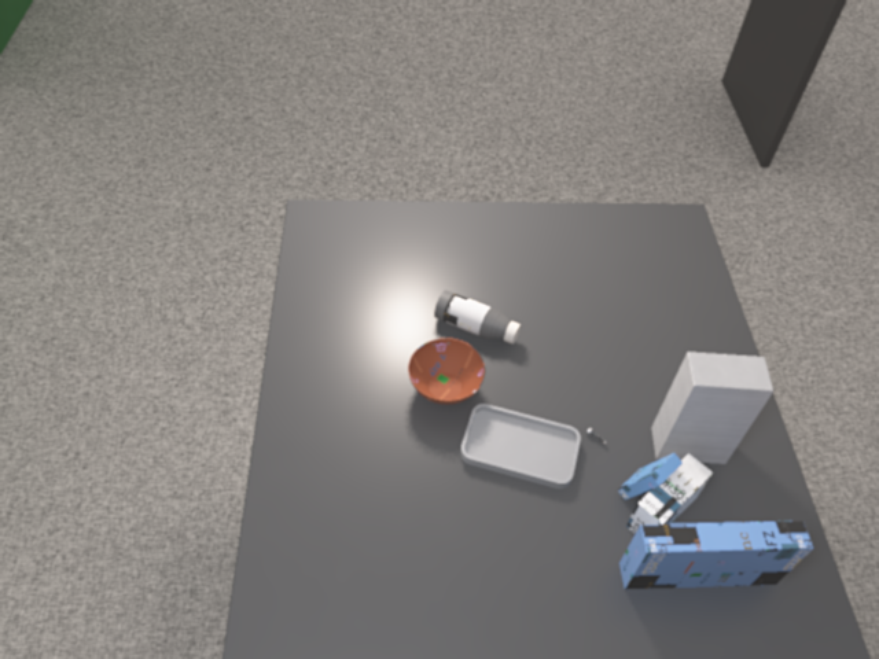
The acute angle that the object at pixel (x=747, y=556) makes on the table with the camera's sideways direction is 3 deg.
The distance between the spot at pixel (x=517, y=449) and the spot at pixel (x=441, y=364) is 16.4 centimetres.
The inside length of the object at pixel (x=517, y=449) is 13.9 centimetres.
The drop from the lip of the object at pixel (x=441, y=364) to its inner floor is 4.2 centimetres.
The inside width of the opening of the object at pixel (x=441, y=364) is 10.2 centimetres.
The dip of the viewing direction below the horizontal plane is 51 deg.
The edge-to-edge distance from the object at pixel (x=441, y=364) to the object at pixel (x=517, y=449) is 1.6 centimetres.
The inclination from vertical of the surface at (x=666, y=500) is 90 deg.
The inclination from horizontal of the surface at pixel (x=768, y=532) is 0 deg.
